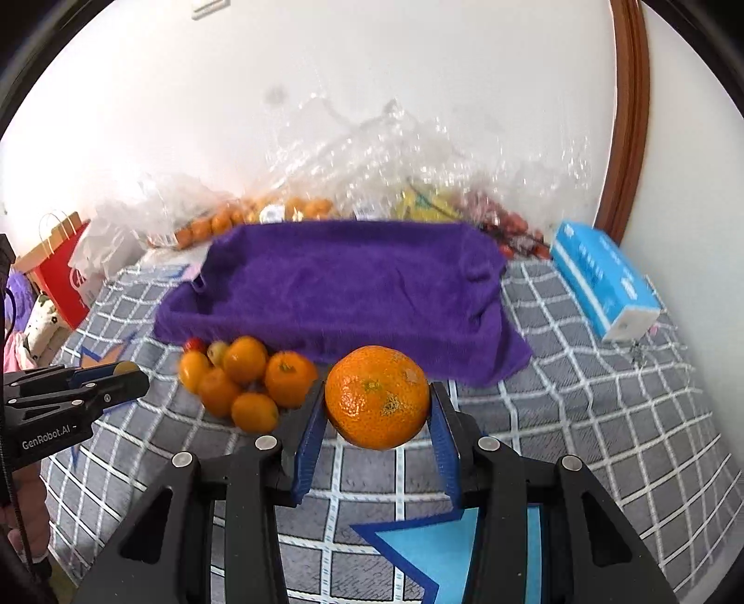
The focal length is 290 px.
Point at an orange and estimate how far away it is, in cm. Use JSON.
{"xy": [378, 401], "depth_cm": 9.6}
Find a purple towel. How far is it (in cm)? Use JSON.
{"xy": [321, 290], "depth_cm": 31.5}
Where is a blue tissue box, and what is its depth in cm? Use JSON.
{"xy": [621, 307], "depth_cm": 20.7}
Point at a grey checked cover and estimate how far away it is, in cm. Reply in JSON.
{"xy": [574, 410], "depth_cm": 18.4}
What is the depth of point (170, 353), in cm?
25.3
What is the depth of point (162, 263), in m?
0.40
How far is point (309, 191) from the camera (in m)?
0.43
